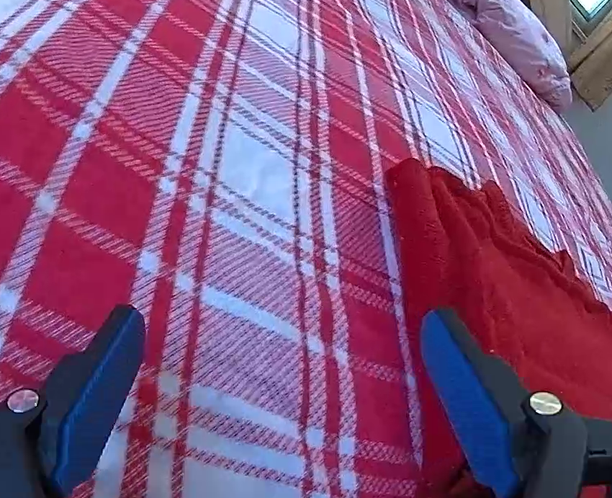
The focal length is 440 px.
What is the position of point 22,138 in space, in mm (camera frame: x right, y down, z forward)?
(-97, -36, 126)

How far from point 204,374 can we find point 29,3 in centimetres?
18.7

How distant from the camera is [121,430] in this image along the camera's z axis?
104 mm

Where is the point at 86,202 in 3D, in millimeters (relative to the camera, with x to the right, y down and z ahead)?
(-72, -14, 132)

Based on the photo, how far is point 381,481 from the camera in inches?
5.74

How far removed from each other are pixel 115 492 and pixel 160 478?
1.3 cm

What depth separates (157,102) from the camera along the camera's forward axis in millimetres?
179

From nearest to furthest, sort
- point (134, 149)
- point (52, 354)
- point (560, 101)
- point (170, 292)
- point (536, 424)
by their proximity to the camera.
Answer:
point (536, 424) → point (52, 354) → point (170, 292) → point (134, 149) → point (560, 101)

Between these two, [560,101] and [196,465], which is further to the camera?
[560,101]

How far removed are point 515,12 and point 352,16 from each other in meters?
1.026

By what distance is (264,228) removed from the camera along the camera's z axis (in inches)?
7.12

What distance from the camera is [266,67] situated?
25.3cm

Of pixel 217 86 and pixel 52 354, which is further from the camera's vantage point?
pixel 217 86

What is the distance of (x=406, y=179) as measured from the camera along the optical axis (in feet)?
0.801

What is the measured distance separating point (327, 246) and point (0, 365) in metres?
0.142

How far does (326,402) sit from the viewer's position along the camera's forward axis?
0.151 metres

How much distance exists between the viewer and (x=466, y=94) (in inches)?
21.60

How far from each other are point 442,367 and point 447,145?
291 mm

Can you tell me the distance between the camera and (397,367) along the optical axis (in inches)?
7.20

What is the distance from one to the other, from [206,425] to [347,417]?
0.181ft

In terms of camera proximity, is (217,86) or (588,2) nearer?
(217,86)

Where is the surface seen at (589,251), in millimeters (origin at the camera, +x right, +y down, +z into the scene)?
(384, 15, 512)

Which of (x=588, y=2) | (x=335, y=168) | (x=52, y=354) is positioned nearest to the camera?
(x=52, y=354)
